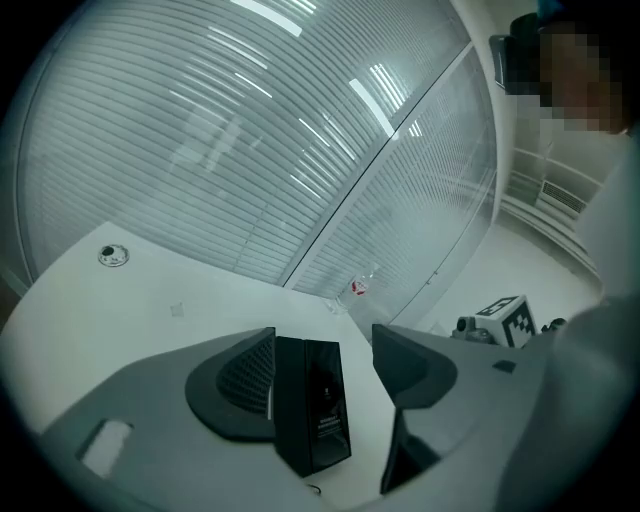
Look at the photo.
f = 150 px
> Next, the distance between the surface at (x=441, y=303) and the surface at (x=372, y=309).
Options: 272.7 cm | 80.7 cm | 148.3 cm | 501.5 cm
148.3 cm
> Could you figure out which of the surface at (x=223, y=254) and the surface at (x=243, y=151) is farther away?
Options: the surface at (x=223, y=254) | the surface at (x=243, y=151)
the surface at (x=223, y=254)
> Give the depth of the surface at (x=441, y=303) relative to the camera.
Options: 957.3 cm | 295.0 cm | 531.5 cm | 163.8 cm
163.8 cm
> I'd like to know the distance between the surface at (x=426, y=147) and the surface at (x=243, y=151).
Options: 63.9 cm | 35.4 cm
63.9 cm
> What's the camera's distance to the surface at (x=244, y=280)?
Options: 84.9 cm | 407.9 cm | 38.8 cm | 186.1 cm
38.8 cm
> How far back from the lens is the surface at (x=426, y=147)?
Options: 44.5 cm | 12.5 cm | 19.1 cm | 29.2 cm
44.5 cm
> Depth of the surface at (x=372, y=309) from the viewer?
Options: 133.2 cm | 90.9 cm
90.9 cm
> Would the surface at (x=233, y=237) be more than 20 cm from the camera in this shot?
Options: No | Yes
Yes
